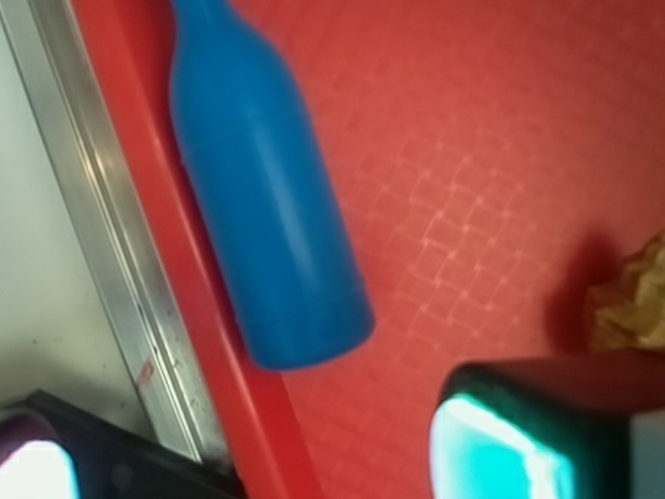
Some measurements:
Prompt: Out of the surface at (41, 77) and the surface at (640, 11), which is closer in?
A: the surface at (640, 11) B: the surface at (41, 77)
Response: B

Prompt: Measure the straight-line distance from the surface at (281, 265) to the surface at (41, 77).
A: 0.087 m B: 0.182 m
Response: A

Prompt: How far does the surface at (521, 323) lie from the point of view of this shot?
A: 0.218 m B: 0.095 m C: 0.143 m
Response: C

